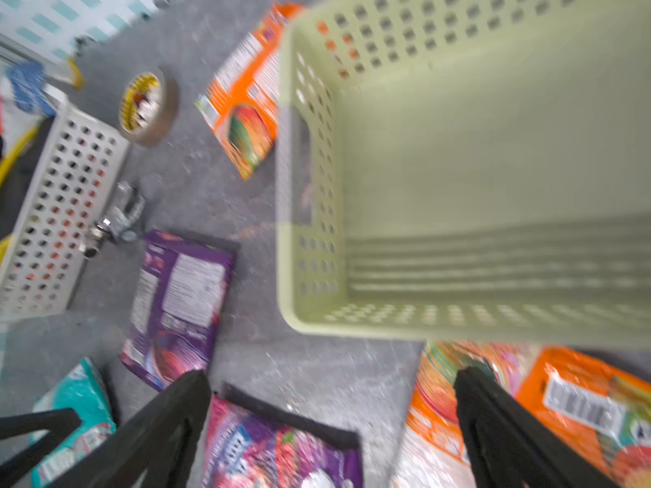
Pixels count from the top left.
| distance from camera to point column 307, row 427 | 9.8 in |
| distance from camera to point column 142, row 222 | 14.8 in |
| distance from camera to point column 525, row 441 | 2.6 in |
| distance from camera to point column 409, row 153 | 9.3 in |
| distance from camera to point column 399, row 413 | 8.6 in |
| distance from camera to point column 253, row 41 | 11.3 in |
